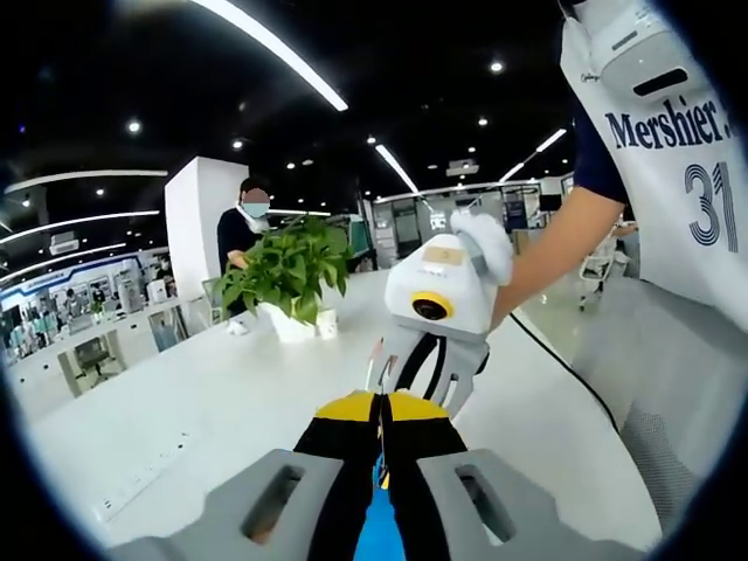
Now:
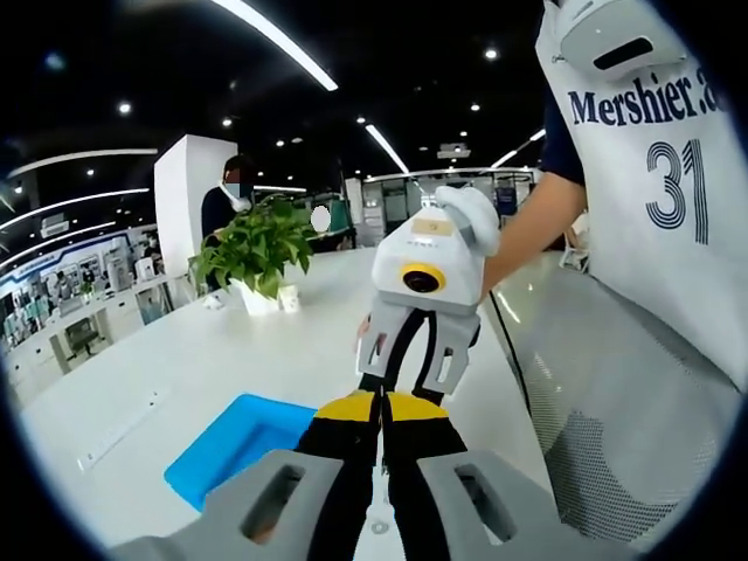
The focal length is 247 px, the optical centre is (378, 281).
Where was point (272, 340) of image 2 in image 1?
[316, 370]
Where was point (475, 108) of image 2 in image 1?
[482, 122]
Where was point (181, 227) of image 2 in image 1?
[194, 250]
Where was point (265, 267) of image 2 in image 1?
[302, 290]
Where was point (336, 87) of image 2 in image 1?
[345, 107]
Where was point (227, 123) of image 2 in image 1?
[237, 145]
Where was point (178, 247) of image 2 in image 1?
[191, 270]
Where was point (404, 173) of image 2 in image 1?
[414, 192]
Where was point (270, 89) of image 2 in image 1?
[280, 110]
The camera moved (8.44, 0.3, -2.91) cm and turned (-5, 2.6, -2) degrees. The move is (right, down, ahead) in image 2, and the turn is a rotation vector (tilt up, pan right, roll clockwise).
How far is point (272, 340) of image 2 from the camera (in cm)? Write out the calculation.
Same point in image 1: (316, 370)
Lens distortion: too large to triangulate
Depth: about 51.3 cm
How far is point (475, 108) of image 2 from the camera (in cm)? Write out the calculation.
Same point in image 1: (482, 122)
Lens distortion: too large to triangulate
Depth: about 300.8 cm
